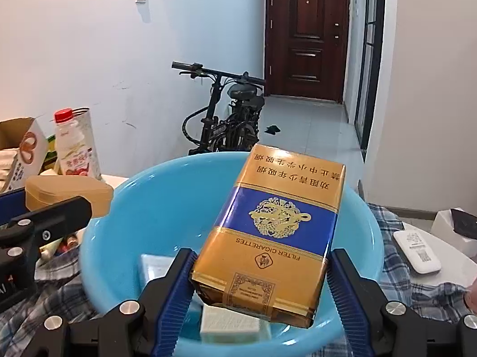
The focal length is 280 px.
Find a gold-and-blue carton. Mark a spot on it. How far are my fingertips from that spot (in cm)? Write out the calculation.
Where the fingertips would meet: at (264, 258), depth ~ 12.9 cm
Gold-and-blue carton: at (261, 263), depth ~ 10.7 cm
Forward = object depth - fingertip depth = 10.7 - 12.9 = -2.2 cm
Right of the fingertips ~ -0.1 cm
Down from the fingertips ~ -0.4 cm
Straight-line distance = sqrt(forward**2 + right**2 + down**2) = sqrt((-2.2)**2 + (-0.1)**2 + (-0.4)**2) = 2.2 cm
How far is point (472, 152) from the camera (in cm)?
128.8
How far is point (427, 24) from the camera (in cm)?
103.6
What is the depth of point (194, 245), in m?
0.38
